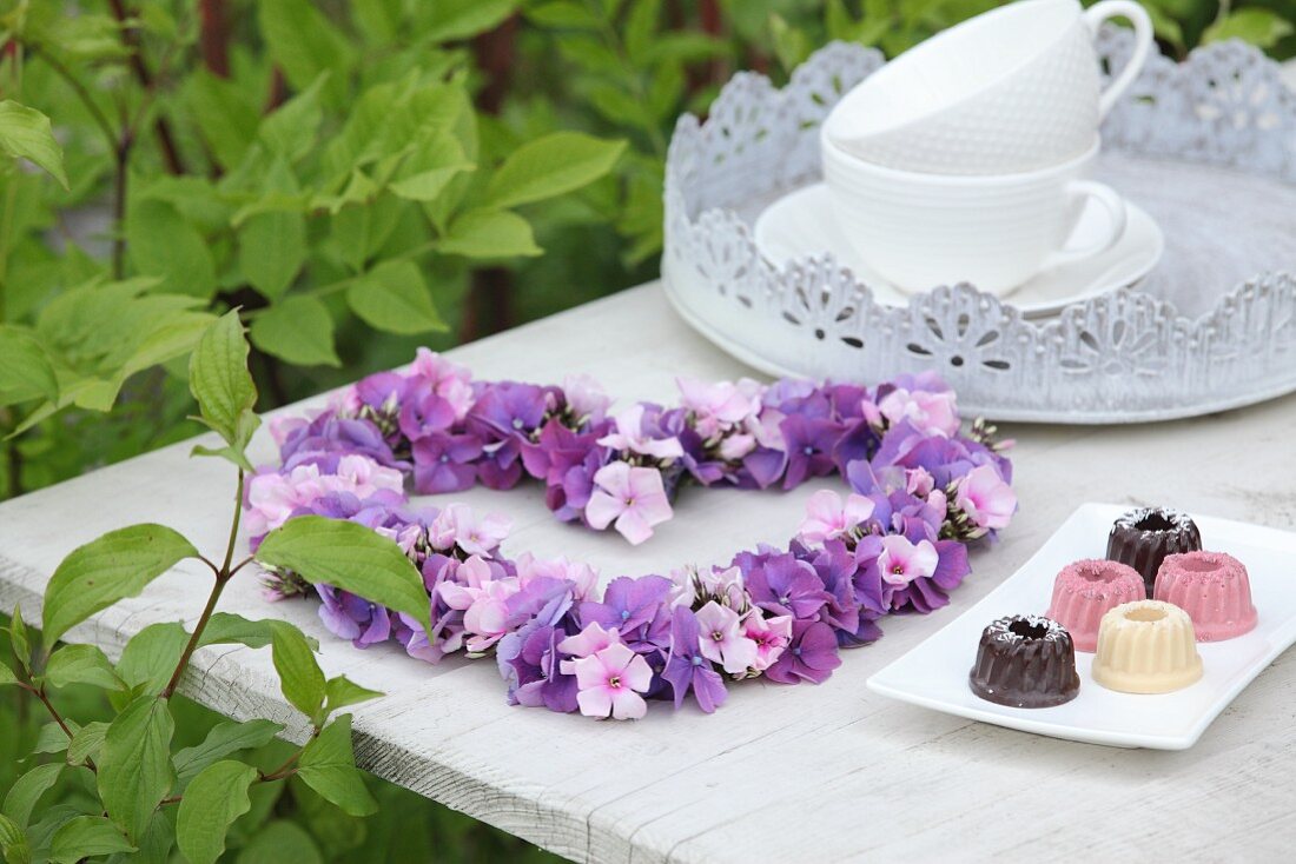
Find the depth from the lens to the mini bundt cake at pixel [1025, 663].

77.2 centimetres.

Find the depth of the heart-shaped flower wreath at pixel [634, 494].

91.1 centimetres.

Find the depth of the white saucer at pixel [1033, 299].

104.7 centimetres.

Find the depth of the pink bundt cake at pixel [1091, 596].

81.0 centimetres.

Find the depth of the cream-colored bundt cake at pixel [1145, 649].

77.9 centimetres.

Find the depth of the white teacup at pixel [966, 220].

100.4 centimetres.

